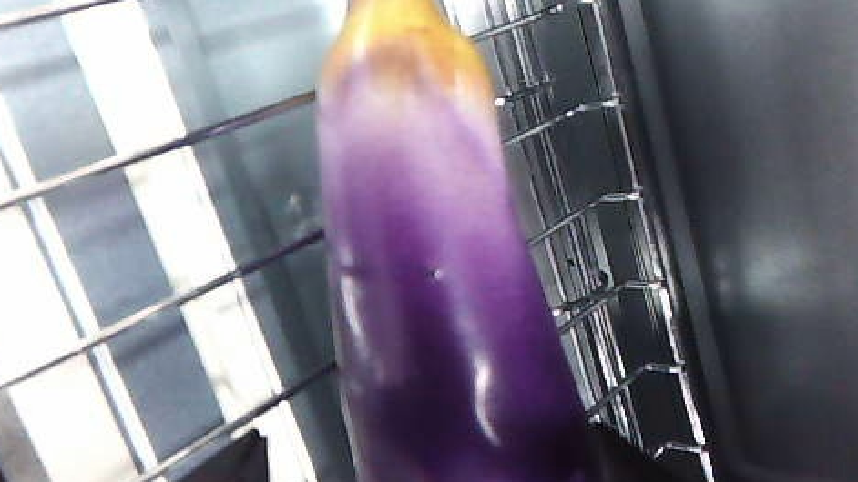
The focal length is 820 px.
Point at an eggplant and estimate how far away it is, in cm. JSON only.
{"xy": [465, 413], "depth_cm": 11.3}
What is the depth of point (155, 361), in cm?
19.0
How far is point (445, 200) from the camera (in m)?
0.115
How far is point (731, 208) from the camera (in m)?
0.232
